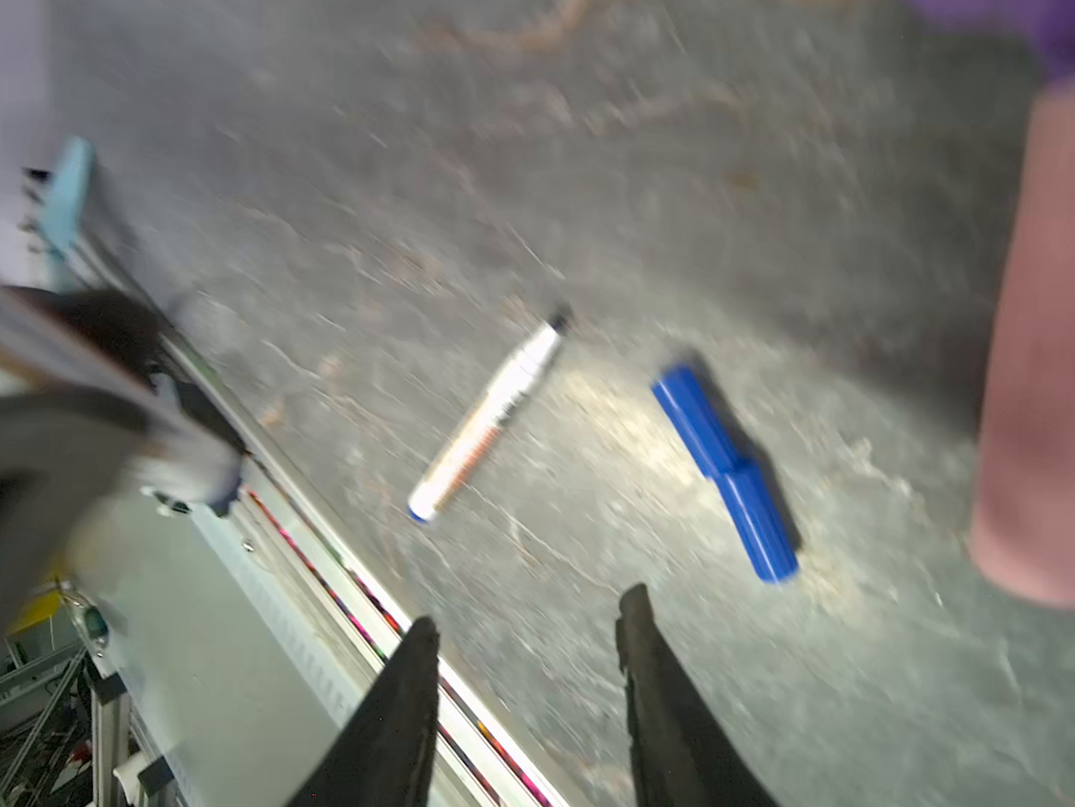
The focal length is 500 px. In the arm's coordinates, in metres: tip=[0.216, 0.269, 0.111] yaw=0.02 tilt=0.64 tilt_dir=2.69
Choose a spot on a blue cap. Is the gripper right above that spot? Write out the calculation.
Blue cap: pixel (682, 398)
Going straight down, the gripper lands at: (679, 466)
Error right in the image ≈ 0.003 m
Error up in the image ≈ 0.027 m
Image right, in the arm's axes = (cos(yaw), sin(yaw)) = (cos(0.02), sin(0.02)) = (1.000, 0.020)
Image up, in the arm's axes = (-sin(yaw), cos(yaw)) = (-0.020, 1.000)
Move = error right * image right + error up * image up = 0.003 * (1.000, 0.020) + 0.027 * (-0.020, 1.000) = (0.002, 0.027) m
New position = tip + move = (0.216, 0.269) + (0.002, 0.027) = (0.218, 0.296) m
Distance to move = sqrt(0.002^2 + 0.027^2) = 0.027 m
Lined up (within 0.02 m)? 0.027 >= 0.02, so no
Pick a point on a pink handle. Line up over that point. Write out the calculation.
Pink handle: pixel (1065, 382)
Going straight down, the gripper lands at: (679, 466)
Error right in the image ≈ 0.083 m
Error up in the image ≈ 0.044 m
Image right, in the arm's axes = (cos(yaw), sin(yaw)) = (cos(0.02), sin(0.02)) = (1.000, 0.020)
Image up, in the arm's axes = (-sin(yaw), cos(yaw)) = (-0.020, 1.000)
Move = error right * image right + error up * image up = 0.083 * (1.000, 0.020) + 0.044 * (-0.020, 1.000) = (0.082, 0.046) m
New position = tip + move = (0.216, 0.269) + (0.082, 0.046) = (0.298, 0.315) m
Distance to move = sqrt(0.082^2 + 0.046^2) = 0.094 m
Lined up to begin with (within 0.02 m)? 0.094 >= 0.02, so no
